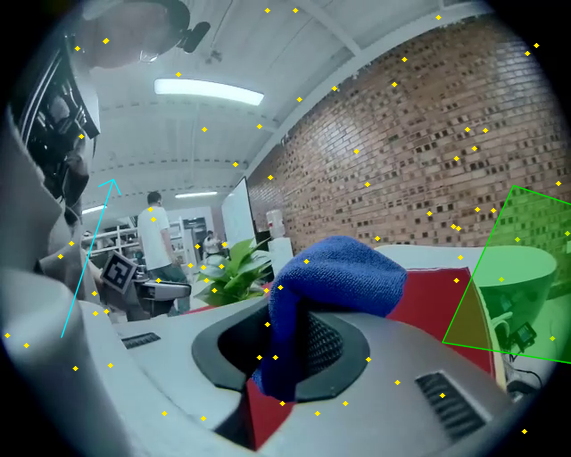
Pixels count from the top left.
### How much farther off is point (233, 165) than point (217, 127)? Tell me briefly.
Around 1.68 m, I think.

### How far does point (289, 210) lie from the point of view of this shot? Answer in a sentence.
That's 2.68 m.

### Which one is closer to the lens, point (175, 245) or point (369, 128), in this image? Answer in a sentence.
Point (369, 128) sits closer.

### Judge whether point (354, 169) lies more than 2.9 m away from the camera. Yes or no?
No

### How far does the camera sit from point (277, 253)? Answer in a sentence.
Its depth is about 2.46 m.

